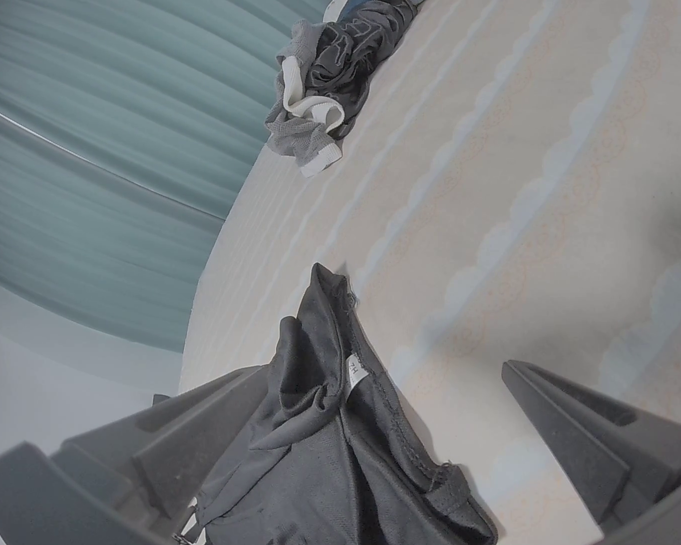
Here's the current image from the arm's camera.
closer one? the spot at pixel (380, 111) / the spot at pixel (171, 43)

the spot at pixel (380, 111)

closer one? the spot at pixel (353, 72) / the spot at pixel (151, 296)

the spot at pixel (353, 72)

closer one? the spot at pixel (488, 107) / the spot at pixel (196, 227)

the spot at pixel (488, 107)

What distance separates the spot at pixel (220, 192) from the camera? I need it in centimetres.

158.7 cm

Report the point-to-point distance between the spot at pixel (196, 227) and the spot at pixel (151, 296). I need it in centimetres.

79.3 cm

